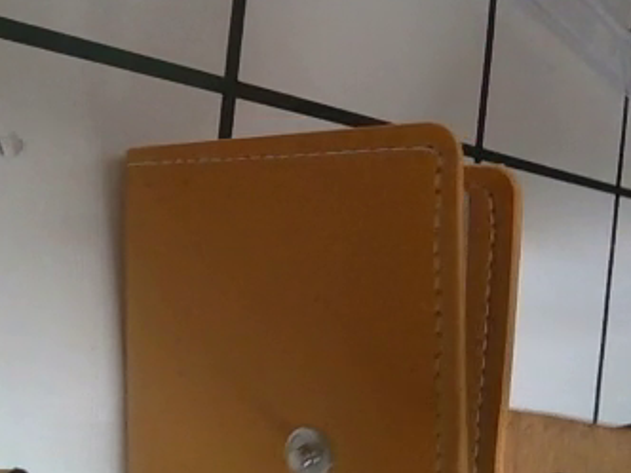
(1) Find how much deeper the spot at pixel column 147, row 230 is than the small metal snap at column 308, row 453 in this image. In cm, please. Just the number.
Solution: 2.1
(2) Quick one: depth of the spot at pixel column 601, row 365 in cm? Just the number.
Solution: 31.0
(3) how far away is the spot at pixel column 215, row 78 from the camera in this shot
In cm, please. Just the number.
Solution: 16.8
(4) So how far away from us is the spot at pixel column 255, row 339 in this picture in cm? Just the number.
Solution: 13.2
